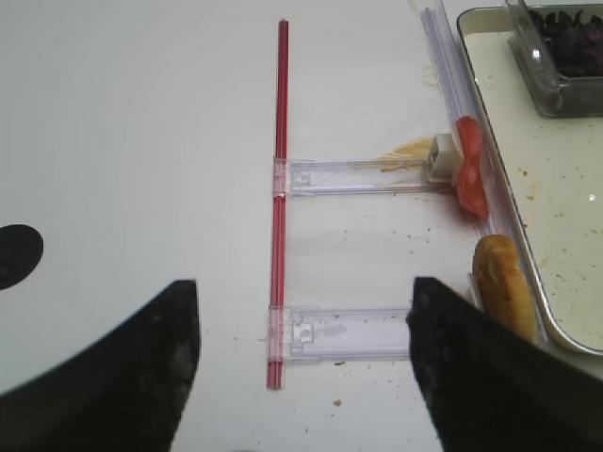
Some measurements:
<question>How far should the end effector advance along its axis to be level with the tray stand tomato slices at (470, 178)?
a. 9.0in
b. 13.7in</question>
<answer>a.</answer>
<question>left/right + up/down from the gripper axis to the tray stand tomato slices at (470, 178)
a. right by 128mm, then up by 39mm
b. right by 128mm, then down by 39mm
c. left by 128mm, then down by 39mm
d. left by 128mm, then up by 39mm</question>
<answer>b.</answer>
